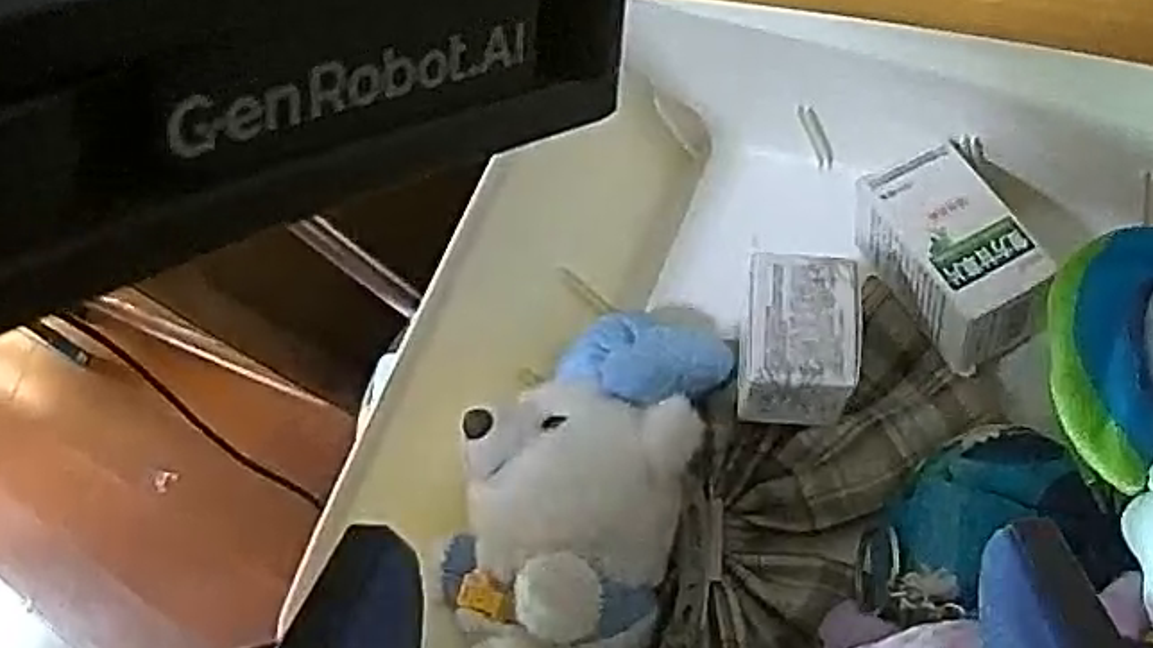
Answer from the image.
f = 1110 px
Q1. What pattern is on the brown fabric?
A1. plaid

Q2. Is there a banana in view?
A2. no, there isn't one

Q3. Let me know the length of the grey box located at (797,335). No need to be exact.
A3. Physically, the grey box located at (797,335) is about 2 inches in length.

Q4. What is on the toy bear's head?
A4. a blue hat

